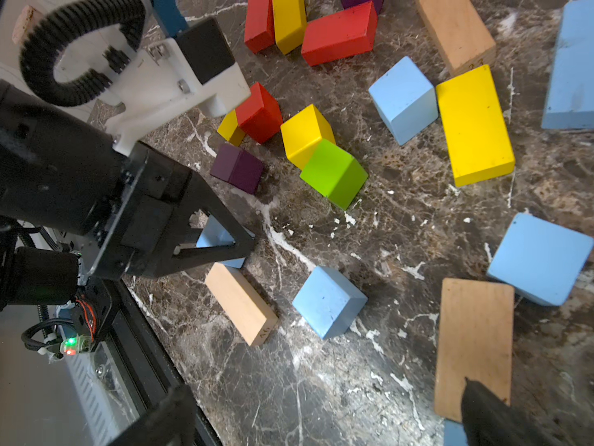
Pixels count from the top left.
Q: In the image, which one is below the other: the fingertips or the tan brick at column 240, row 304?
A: The fingertips appear below the tan brick at column 240, row 304 in the image.
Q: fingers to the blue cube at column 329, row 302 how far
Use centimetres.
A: My estimate: 6.9 centimetres.
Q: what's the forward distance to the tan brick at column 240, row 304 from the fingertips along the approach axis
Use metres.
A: Still 0.109 metres.
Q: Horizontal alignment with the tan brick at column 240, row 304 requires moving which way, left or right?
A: Left, no doubt.
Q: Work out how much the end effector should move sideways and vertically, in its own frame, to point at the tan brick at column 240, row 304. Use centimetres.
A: You'd move 6.9 centimetres to the left and 4.9 centimetres down.
